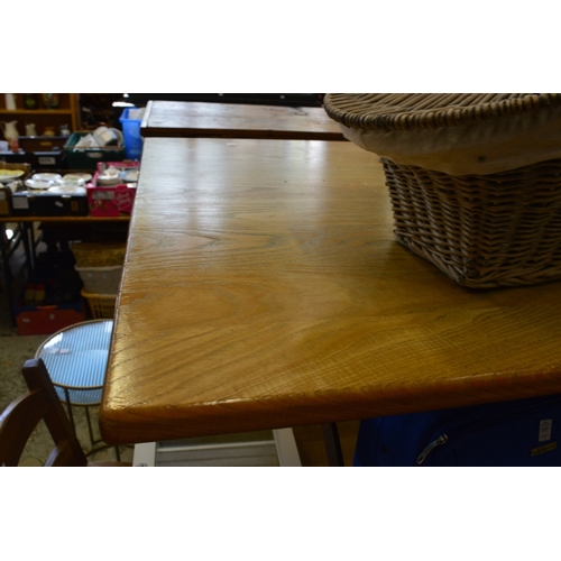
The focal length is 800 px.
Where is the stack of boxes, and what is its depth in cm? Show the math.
Location: (100, 274)
Edge pixels: (98, 244), (103, 318)
Span in the image = sqrt((103 - 98)**2 + (318 - 244)**2) = 74 px
True span ~ 37.5 cm
Depth = focal length * true span / span in the image = 800 * 37.5 / 74 = 405.4 cm
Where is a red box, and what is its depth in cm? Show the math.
Location: (48, 318)
Edge pixels: (17, 323), (85, 312)
Span in the image = sqrt((85 - 17)**2 + (323 - 312)**2) = 69 px
True span ~ 35.3 cm
Depth = focal length * true span / span in the image = 800 * 35.3 / 69 = 409.3 cm
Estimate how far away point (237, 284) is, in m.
1.934
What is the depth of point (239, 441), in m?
2.552
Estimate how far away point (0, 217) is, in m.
3.894
